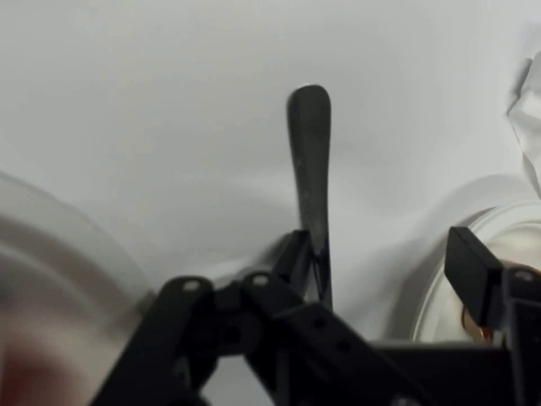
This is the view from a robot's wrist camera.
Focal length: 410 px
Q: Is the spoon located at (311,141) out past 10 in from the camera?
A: No
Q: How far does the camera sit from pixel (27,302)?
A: 13.2 cm.
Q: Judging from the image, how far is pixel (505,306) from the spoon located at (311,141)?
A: About 9.3 cm apart.
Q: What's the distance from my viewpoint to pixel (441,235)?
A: 19.9 cm from the camera.
